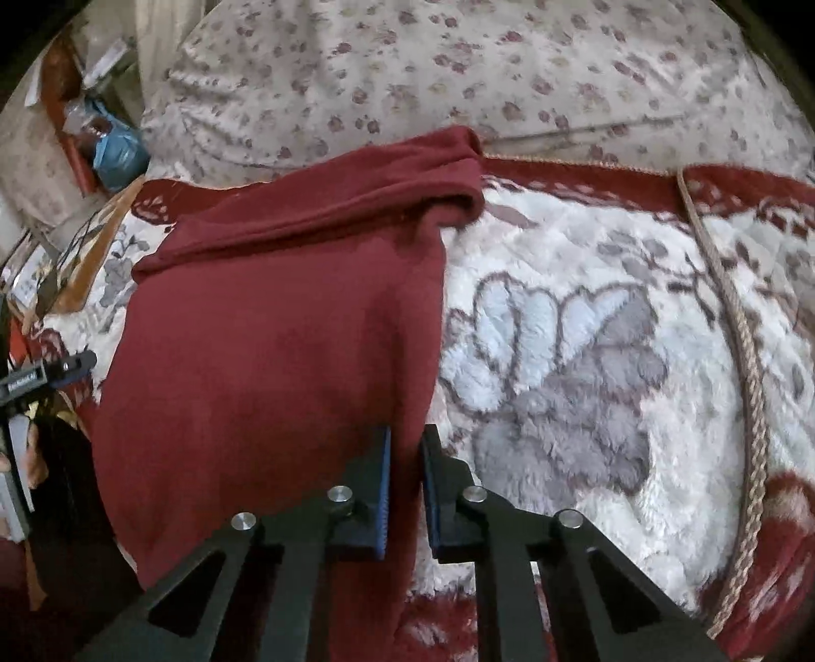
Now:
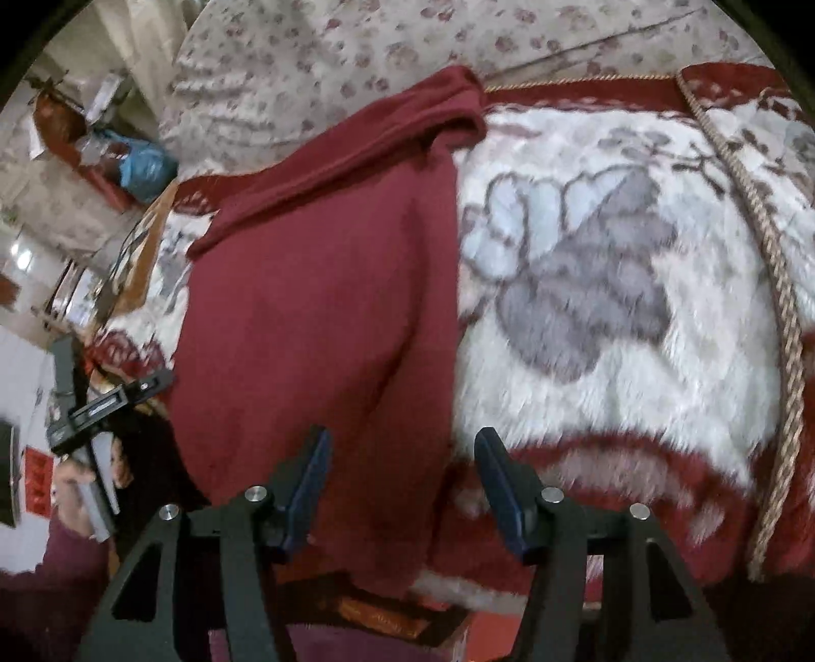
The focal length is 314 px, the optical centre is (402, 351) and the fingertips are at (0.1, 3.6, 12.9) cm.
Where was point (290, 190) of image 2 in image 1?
[250, 232]
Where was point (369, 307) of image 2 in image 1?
[327, 408]
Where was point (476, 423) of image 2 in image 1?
[439, 568]
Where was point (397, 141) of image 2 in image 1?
[384, 206]
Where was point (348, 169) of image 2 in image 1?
[324, 224]
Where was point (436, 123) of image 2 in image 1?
[433, 195]
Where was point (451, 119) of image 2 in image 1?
[450, 194]
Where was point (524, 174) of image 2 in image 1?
[518, 277]
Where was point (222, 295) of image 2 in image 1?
[162, 333]
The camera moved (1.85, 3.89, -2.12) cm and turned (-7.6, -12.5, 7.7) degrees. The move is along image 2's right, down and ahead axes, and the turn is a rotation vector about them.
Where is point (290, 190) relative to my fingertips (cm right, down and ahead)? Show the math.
Match in image 1: (250, 232)
Lens distortion: too large to triangulate
Depth ≈ 26.8 cm
Right of the camera ≈ -11.2 cm
Down from the camera ≈ -16.0 cm
Offset = (right, down, depth) − fingertips = (-11.2, -16.0, 26.8) − (0.1, 3.6, 12.9) = (-11.3, -19.6, 13.9) cm
Is that point where the fingertips would close? no
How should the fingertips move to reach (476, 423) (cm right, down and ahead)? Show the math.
Match in image 1: (439, 568)
Lens distortion: too large to triangulate
Depth ≈ 13.2 cm
Right of the camera ≈ 3.2 cm
Down from the camera ≈ 3.2 cm
Offset = (right, down, depth) − fingertips = (3.2, 3.2, 13.2) − (0.1, 3.6, 12.9) = (3.1, -0.4, 0.3) cm
Is that point where the fingertips would close? maybe
